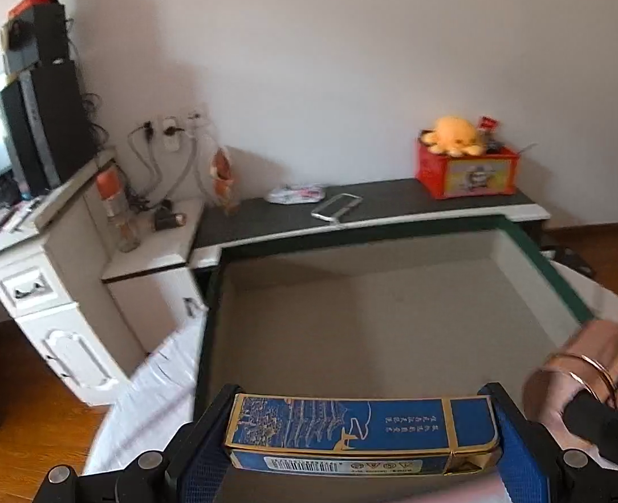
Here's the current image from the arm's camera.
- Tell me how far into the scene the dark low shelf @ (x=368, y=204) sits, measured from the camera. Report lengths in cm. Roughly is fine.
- 112 cm from the camera.
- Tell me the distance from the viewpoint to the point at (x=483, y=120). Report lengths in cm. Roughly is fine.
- Estimated at 115 cm.
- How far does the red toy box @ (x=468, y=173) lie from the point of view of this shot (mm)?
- The red toy box @ (x=468, y=173) sits about 1063 mm away.
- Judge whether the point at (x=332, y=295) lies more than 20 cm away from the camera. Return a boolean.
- True
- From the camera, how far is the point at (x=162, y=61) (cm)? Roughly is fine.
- Around 96 cm.
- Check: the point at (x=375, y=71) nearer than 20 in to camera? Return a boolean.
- False
